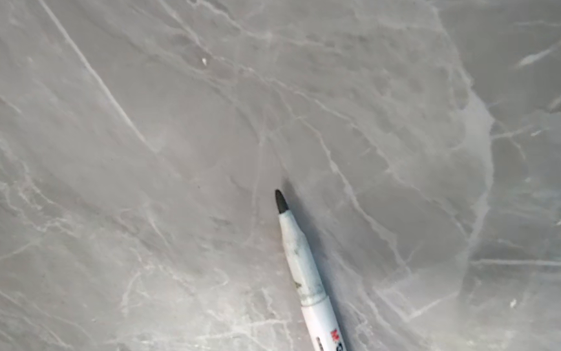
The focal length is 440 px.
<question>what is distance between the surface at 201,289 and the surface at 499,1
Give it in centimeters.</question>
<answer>13.1 centimeters.</answer>
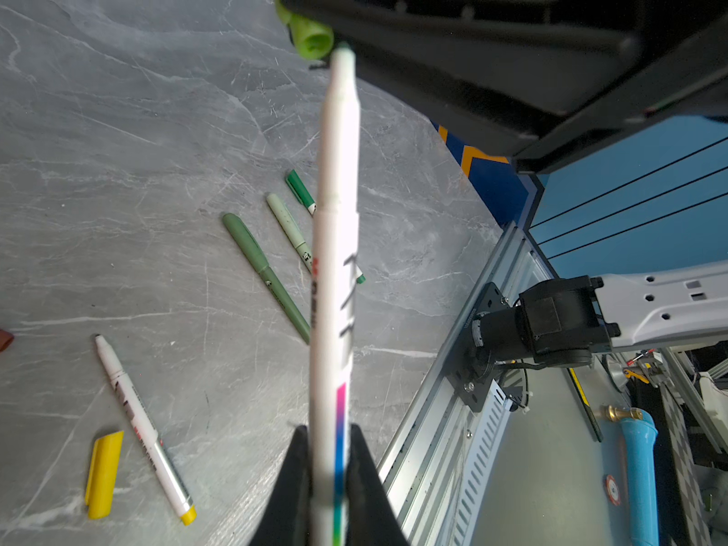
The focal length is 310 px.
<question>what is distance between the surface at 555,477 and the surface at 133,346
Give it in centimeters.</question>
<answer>55.3 centimeters.</answer>
